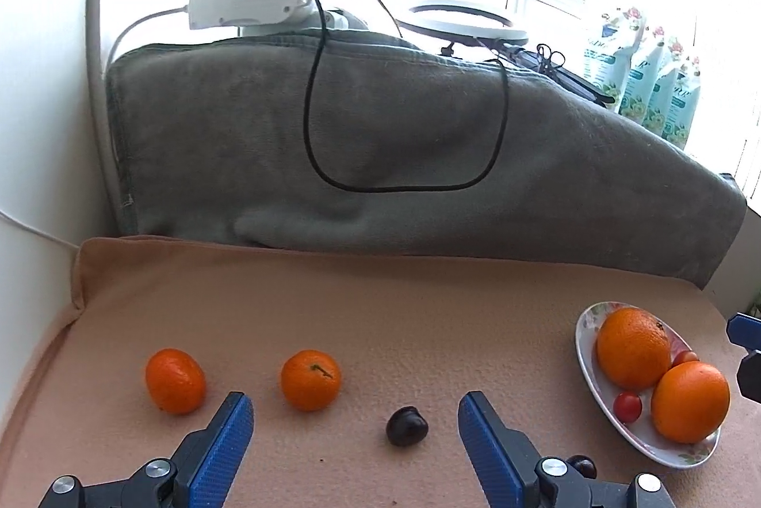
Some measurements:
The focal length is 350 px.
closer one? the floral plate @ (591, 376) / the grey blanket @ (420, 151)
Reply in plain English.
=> Of the two, the floral plate @ (591, 376) and the grey blanket @ (420, 151), the one nearest the camera is the floral plate.
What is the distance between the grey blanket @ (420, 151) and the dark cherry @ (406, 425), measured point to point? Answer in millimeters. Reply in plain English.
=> distance from the grey blanket @ (420, 151) to the dark cherry @ (406, 425) is roughly 203 mm
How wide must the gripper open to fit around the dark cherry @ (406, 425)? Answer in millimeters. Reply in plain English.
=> The estimated width of the dark cherry @ (406, 425) is 25 mm.
